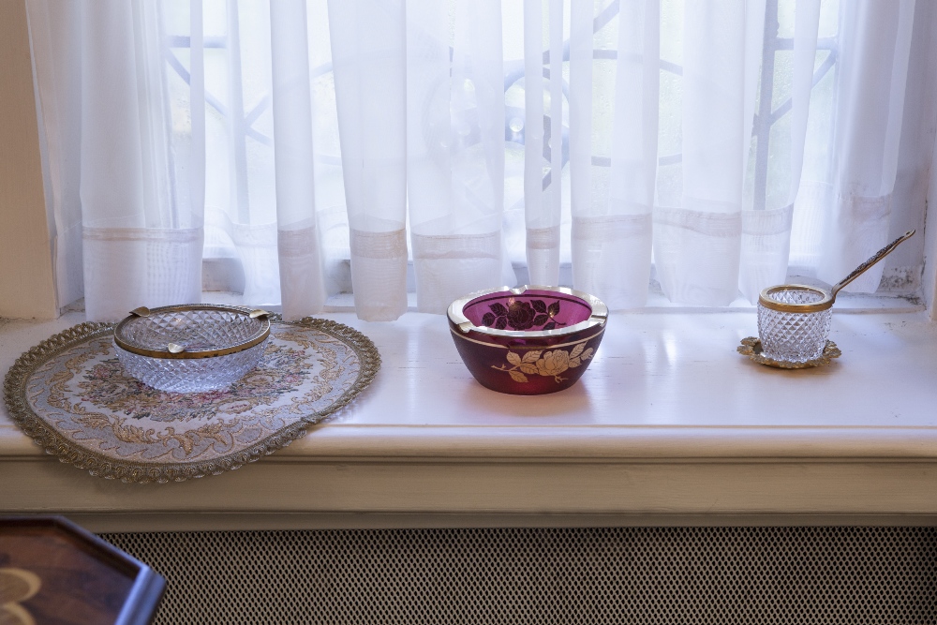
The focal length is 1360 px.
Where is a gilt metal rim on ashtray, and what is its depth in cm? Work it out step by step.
Pixel: (191, 352)
Edge pixels: (114, 335), (268, 328)
Size in pixels = sqrt((268 - 114)^2 + (335 - 328)^2) = 154 px
Physical size: about 14.4 cm
Depth = focal length * physical size / size in pixels = 1360 * 14.4 / 154 = 127.2 cm
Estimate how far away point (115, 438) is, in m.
1.206
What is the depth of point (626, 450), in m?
1.201
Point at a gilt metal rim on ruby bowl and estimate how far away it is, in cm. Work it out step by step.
Pixel: (571, 329)
Edge pixels: (447, 314), (606, 312)
Size in pixels = sqrt((606 - 447)^2 + (314 - 312)^2) = 159 px
Physical size: about 15.1 cm
Depth = focal length * physical size / size in pixels = 1360 * 15.1 / 159 = 129.2 cm
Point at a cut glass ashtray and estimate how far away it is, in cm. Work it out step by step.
Pixel: (191, 345)
Edge pixels: (116, 350), (266, 341)
Size in pixels = sqrt((266 - 116)^2 + (350 - 341)^2) = 150 px
Physical size: about 14.2 cm
Depth = focal length * physical size / size in pixels = 1360 * 14.2 / 150 = 128.7 cm
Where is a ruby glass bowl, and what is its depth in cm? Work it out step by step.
Pixel: (527, 336)
Edge pixels: (453, 338), (602, 334)
Size in pixels = sqrt((602 - 453)^2 + (338 - 334)^2) = 149 px
Physical size: about 13.8 cm
Depth = focal length * physical size / size in pixels = 1360 * 13.8 / 149 = 126.0 cm
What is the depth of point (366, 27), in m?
1.326
